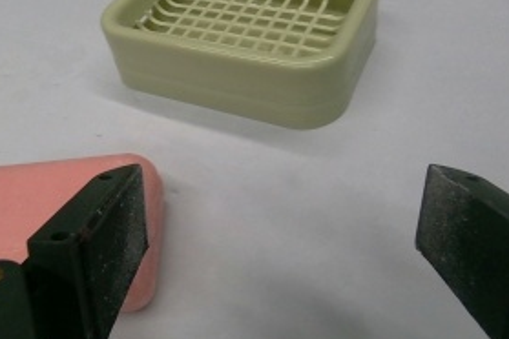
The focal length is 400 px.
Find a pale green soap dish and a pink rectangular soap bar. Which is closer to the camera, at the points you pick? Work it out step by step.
Pale green soap dish: at (239, 33), depth: about 20.1 cm
Pink rectangular soap bar: at (4, 199), depth: about 13.6 cm
Compare the depths: 13.6 < 20.1
Closer to the camera: pink rectangular soap bar
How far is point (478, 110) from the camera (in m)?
0.169
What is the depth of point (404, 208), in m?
0.147
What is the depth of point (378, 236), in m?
0.142
